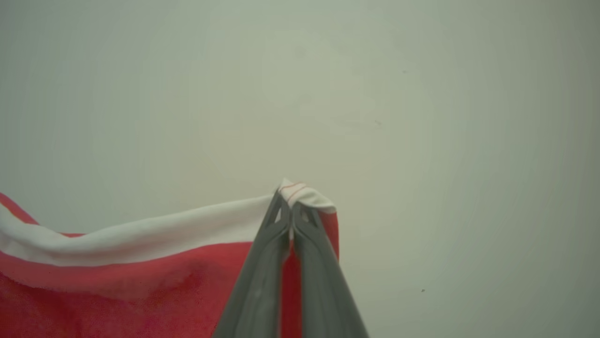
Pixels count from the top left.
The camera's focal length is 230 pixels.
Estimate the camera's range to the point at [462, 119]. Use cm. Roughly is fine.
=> 44 centimetres
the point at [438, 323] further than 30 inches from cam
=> no
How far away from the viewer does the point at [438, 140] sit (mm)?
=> 445 millimetres
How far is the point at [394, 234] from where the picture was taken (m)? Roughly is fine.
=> 0.46 metres
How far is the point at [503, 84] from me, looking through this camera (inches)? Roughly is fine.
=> 16 inches
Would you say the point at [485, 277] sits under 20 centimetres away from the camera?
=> no
